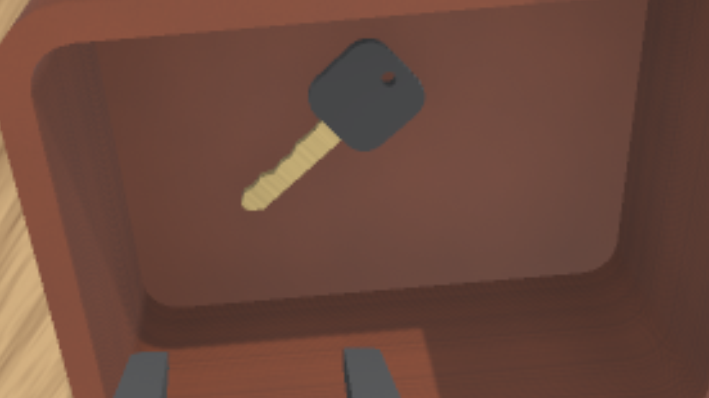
**How long would a straight line from the bin @ 440,242 to point 455,317 be in centimetres?**
2.2 centimeters

**Need the farther of the key @ 345,114 and point 286,11 from the camera.**
The key @ 345,114

**Along the viewing direction, how far away is the bin @ 440,242 in centimetres?**
26.7 centimeters

**If I drew a straight line from the key @ 345,114 to point 322,288, how long would it be in centimetres?**
5.8 centimeters

**Would you say point 568,91 lies more than 50 centimeters from where the camera is? Return a boolean.**
False

**Estimate depth: point 455,317. (in centimetres)**
26.0 centimeters

